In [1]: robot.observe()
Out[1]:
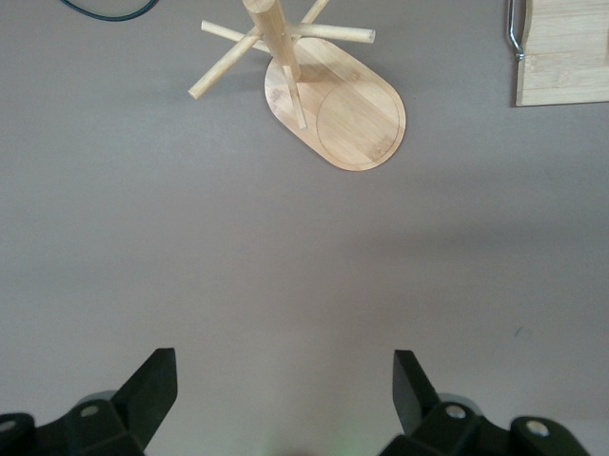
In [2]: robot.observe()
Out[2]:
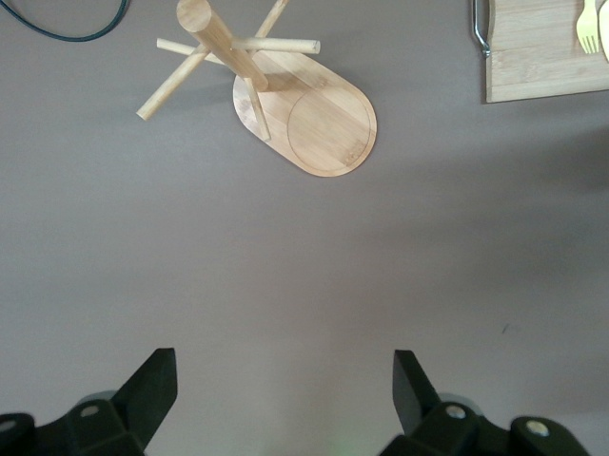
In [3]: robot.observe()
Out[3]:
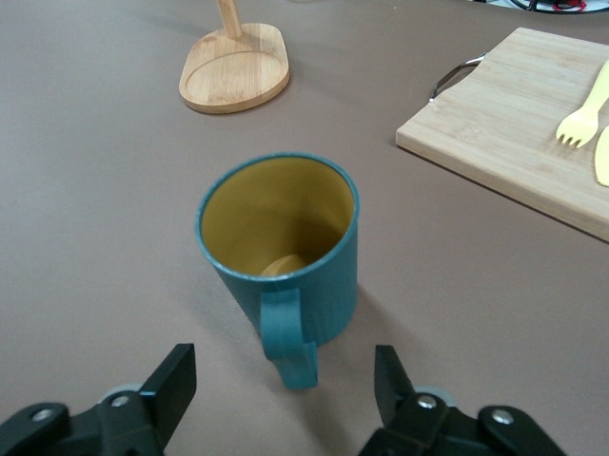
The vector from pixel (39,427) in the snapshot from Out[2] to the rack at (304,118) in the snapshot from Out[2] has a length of 48.4 cm.
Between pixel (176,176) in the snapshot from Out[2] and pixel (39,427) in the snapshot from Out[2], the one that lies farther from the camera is pixel (176,176) in the snapshot from Out[2].
